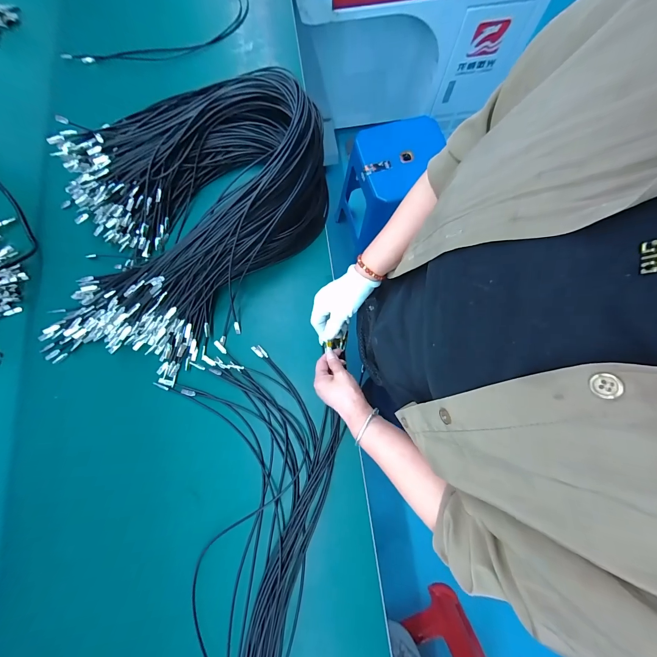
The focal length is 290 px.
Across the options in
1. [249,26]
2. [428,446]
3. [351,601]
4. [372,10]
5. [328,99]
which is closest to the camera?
[428,446]

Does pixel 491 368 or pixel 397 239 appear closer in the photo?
pixel 491 368

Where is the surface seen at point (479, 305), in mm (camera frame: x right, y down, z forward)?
(95, -14, 181)

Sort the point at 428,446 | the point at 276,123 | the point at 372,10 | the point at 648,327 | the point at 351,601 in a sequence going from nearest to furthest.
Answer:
the point at 648,327
the point at 428,446
the point at 351,601
the point at 276,123
the point at 372,10

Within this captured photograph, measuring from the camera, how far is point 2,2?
71.5cm

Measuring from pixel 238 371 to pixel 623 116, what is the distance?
50.7cm

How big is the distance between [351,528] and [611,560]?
49.5cm

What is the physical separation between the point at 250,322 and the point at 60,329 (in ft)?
1.112

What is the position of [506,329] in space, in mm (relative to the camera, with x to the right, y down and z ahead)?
(102, 1, 166)

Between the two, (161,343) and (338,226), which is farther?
(338,226)

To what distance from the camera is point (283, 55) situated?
2.273ft

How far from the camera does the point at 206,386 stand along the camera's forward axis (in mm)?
510

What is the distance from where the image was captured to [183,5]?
0.819 meters

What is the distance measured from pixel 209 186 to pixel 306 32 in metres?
0.712

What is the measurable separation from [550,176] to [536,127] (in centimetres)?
3.9

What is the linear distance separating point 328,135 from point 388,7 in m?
0.578

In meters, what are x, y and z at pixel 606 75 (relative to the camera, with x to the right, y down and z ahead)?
(0.135, -0.123, 0.141)

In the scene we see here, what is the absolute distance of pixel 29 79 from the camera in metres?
0.687

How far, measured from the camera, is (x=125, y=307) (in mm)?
499

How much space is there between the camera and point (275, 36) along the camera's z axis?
0.700 metres

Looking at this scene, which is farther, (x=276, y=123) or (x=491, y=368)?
(x=276, y=123)

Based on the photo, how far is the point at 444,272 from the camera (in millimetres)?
217

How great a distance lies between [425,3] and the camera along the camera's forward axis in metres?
0.872
